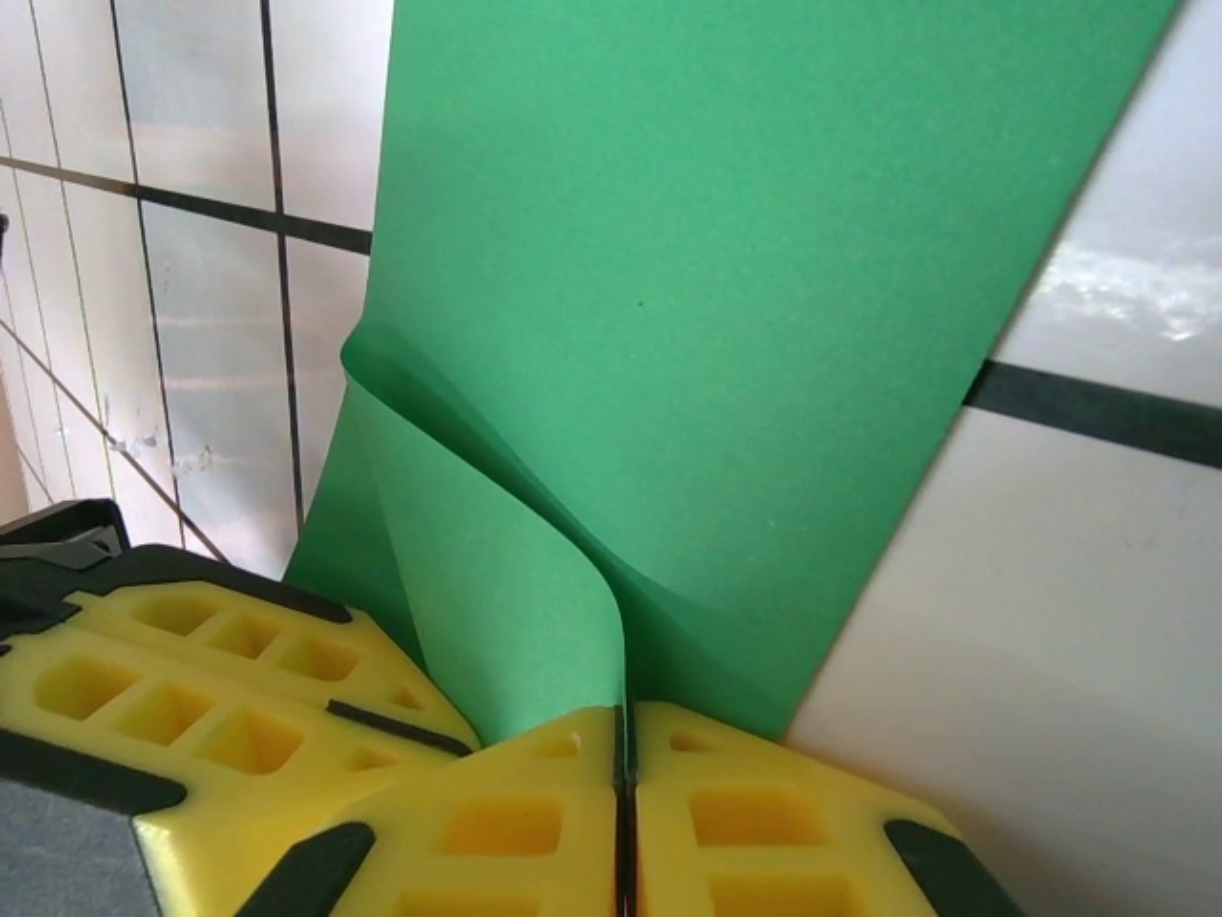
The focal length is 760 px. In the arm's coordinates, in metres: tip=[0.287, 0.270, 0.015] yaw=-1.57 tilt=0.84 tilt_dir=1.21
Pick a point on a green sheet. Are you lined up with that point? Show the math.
Green sheet: at (707, 249)
Spot straight below the gripper: (657, 728)
Gap right in the picture ≈ 0.010 m
Gap up in the picture ≈ 0.058 m
Picture right, in the arm's axes = (cos(yaw), sin(yaw)) = (cos(-1.57), sin(-1.57)) = (0.001, -1.000)
Picture up, in the arm's axes = (-sin(yaw), cos(yaw)) = (1.000, 0.001)
Move = gap right × picture right + gap up × picture up = 0.010 × (0.001, -1.000) + 0.058 × (1.000, 0.001) = (0.058, -0.010) m
Target = tip + move = (0.287, 0.270) + (0.058, -0.010) = (0.345, 0.260) m
Length of the move = √(0.058² + (-0.010)²) = 0.059 m
Lined up (within 0.02 m)? 0.059 ≥ 0.02, so no
